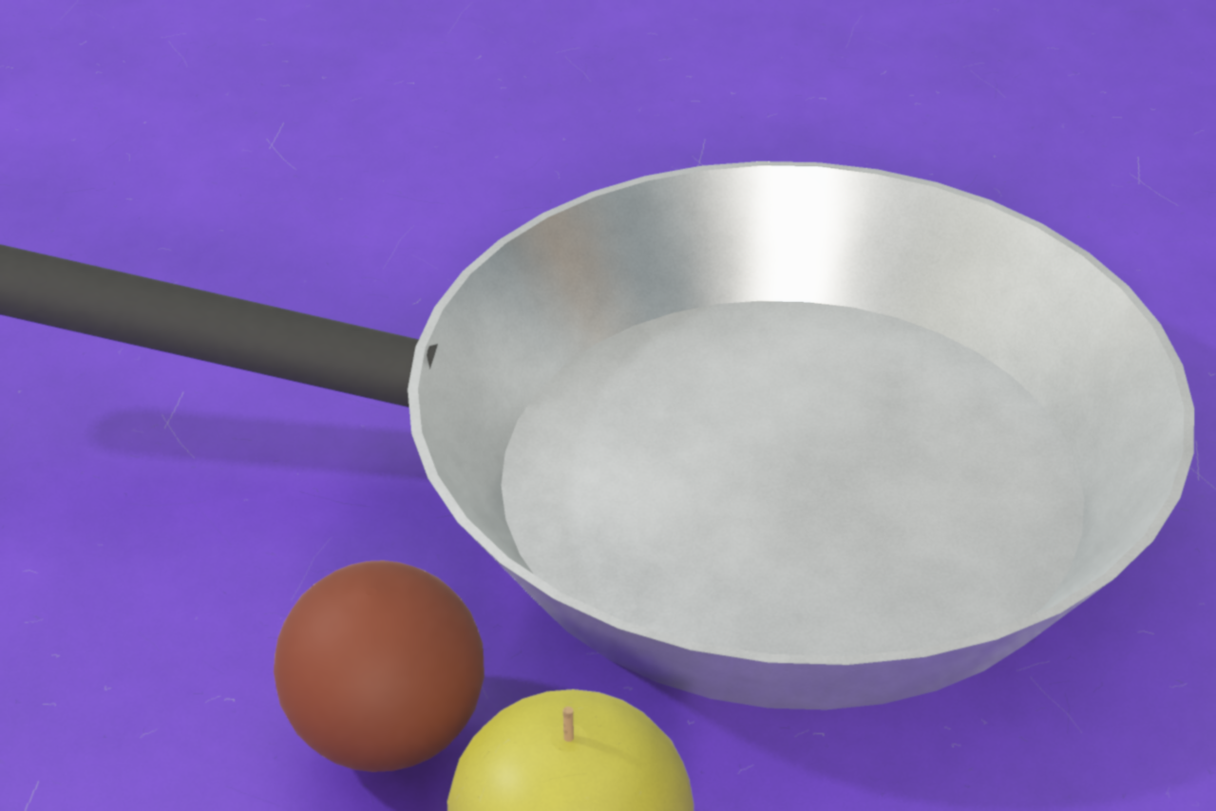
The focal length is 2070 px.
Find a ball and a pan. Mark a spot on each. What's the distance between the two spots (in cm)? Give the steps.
Ball: at (379, 666), depth ≈ 54.3 cm
Pan: at (751, 419), depth ≈ 68.8 cm
Offset across the image ≈ 12.5 cm
Depth offset = 68.8 - 54.3 = 14.5 cm
Distance = √(offset across the image² + depth offset²) = √(12.5² + 14.5²) = 19.1 cm
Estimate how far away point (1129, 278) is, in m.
0.75
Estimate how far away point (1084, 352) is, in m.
0.68
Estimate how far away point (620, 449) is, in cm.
67.7
